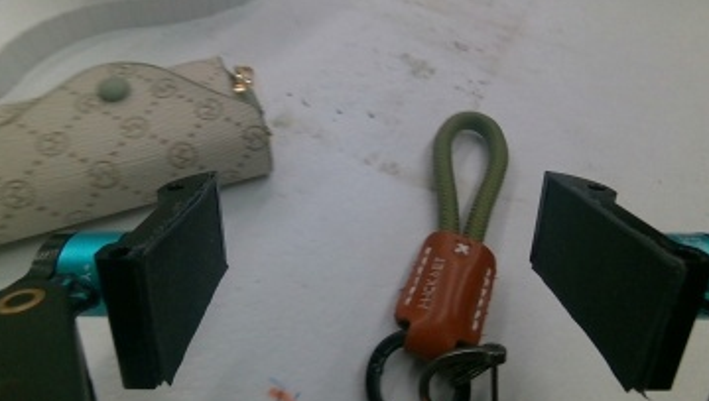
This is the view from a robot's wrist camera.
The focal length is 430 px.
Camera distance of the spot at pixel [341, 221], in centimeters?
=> 15.4 cm.
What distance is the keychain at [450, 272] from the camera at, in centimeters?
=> 12.9 cm.
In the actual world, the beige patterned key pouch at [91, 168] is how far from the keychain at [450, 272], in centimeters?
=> 11.5 cm.
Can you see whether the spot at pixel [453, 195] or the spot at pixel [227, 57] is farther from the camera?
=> The spot at pixel [227, 57].
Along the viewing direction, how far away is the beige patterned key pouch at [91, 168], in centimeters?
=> 13.1 cm.
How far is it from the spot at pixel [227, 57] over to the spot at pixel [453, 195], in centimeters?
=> 13.4 cm.
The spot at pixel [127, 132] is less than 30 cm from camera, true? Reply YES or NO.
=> YES.
